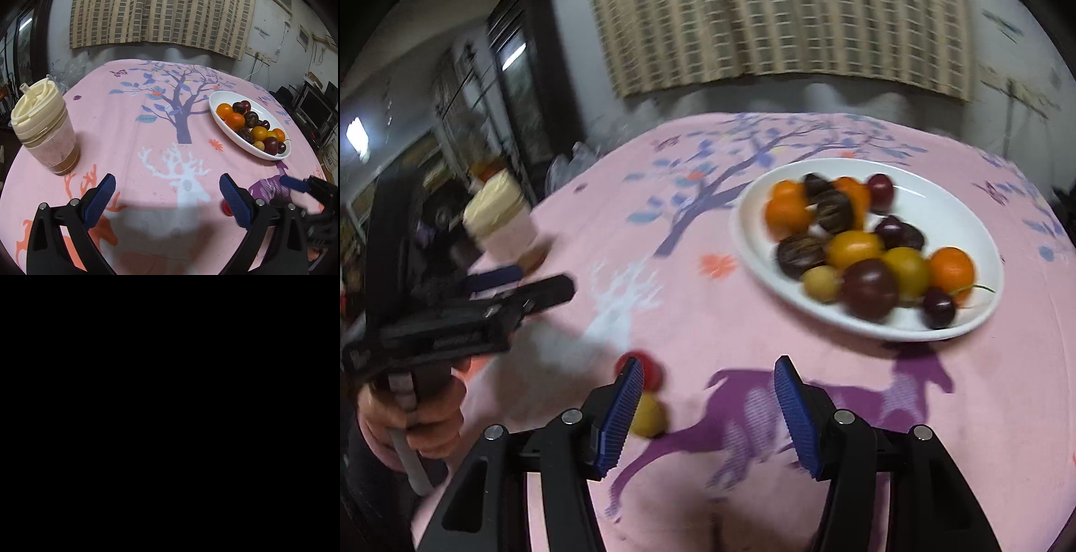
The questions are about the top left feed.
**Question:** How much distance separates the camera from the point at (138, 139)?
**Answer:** 21.2 centimeters.

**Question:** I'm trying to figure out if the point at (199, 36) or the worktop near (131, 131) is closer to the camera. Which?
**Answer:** It's the worktop near (131, 131).

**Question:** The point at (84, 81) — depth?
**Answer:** The point at (84, 81) sits about 33.6 centimeters away.

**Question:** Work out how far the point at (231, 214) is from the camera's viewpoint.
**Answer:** Roughly 14.1 centimeters from the viewpoint.

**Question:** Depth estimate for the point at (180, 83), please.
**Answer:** Somewhere near 39.0 centimeters.

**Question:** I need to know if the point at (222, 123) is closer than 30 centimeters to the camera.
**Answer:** Yes

